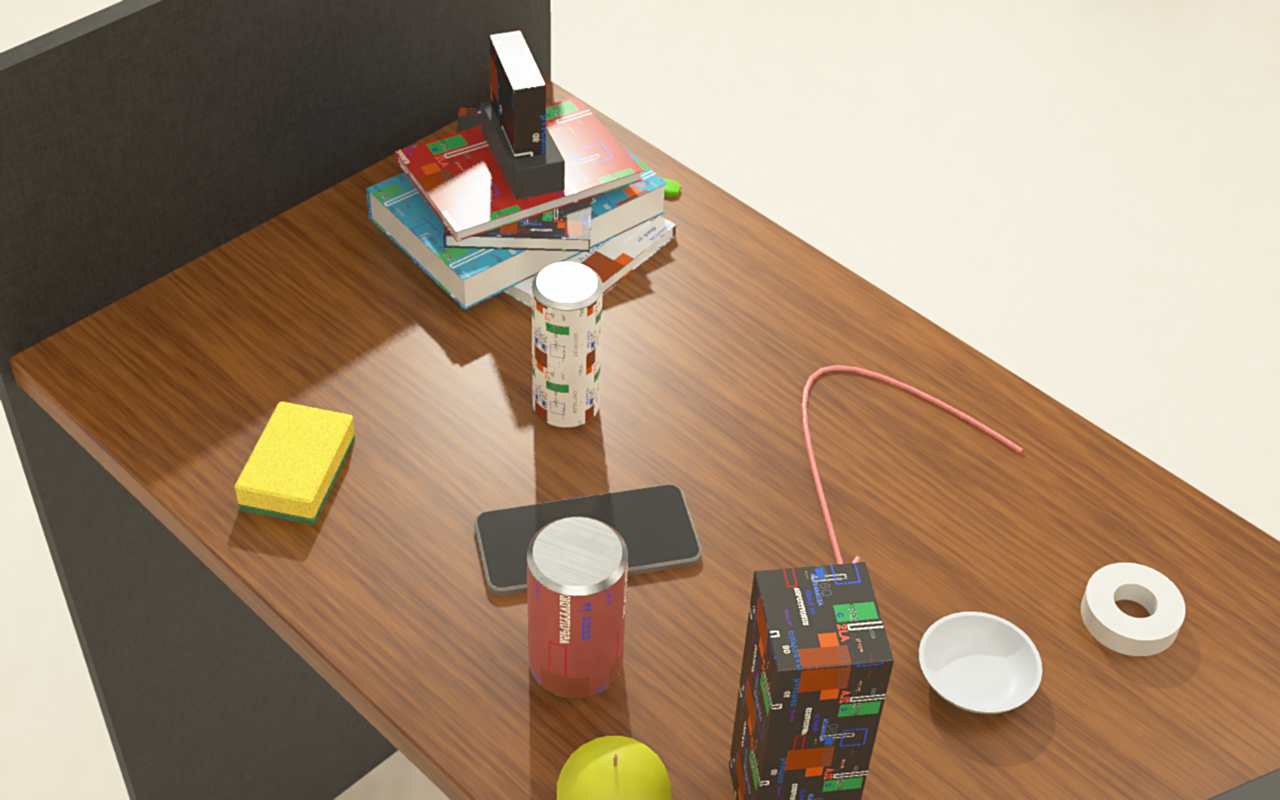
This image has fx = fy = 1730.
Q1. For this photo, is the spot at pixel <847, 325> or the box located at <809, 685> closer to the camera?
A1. box located at <809, 685>

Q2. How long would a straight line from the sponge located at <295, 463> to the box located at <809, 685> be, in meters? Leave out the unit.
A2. 0.5

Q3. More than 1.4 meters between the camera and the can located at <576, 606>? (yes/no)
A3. No.

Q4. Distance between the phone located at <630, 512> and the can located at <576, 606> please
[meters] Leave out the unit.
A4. 0.2

